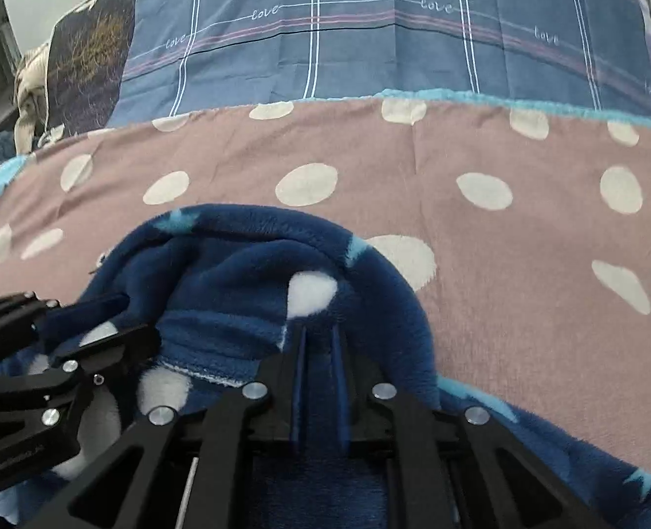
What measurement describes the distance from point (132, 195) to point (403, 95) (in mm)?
436

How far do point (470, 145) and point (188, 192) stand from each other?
358 millimetres

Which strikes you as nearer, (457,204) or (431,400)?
(431,400)

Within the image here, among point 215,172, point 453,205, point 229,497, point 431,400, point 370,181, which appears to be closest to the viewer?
point 229,497

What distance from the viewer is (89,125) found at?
0.607 meters

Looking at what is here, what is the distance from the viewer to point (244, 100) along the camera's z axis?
1.678 ft

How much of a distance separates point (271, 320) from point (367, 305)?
43mm

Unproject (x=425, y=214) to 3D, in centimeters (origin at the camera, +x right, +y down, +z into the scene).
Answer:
(8.9, -4.5, 25.7)

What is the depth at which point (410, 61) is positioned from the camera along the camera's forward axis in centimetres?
43.6

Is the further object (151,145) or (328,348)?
(151,145)

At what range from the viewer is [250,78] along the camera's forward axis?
1.660 ft

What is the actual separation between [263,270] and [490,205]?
23.6cm

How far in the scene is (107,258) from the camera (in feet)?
0.472

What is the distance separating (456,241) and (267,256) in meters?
0.154

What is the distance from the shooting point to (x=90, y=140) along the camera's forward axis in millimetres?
392

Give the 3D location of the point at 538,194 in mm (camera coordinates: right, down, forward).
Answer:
(233, -74, 263)

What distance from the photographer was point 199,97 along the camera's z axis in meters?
0.530

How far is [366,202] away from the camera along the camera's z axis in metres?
0.282

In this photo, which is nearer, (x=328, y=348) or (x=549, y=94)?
(x=328, y=348)

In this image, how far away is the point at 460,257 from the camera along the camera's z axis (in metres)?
0.202

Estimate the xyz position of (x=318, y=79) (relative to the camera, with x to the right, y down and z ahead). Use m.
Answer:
(-0.011, -0.341, 0.481)

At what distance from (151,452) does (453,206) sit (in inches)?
11.04

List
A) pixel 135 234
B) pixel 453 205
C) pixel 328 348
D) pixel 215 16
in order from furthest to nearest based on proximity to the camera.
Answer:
1. pixel 215 16
2. pixel 453 205
3. pixel 135 234
4. pixel 328 348
